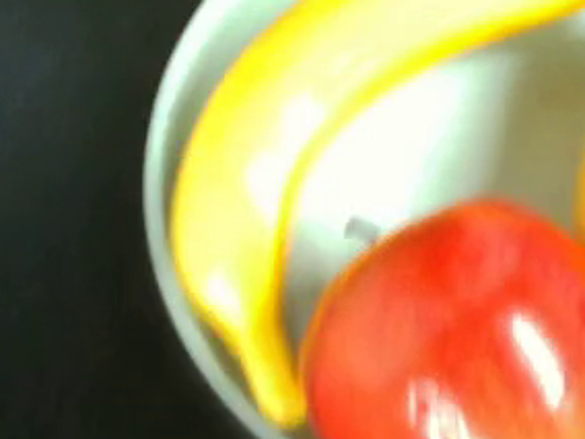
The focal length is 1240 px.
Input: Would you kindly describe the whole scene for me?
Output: A pale, rounded bowl sits against a dark surface and holds a curved yellow banana and a glossy red fruit that looks like an apple. The image is a little blurry, with bright light reflecting off the fruit and the bowl. A bit of something orange-yellow is also visible at the right edge.
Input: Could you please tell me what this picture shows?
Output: It shows a yellow banana and a shiny red fruit, which looks like an apple, in a pale bowl against a dark background.
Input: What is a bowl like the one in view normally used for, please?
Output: It is normally used for holding or serving food.
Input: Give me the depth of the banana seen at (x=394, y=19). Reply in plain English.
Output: Approximately 13.0 in.
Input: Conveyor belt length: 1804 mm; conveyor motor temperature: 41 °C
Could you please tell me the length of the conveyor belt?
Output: It is 1804 mm.
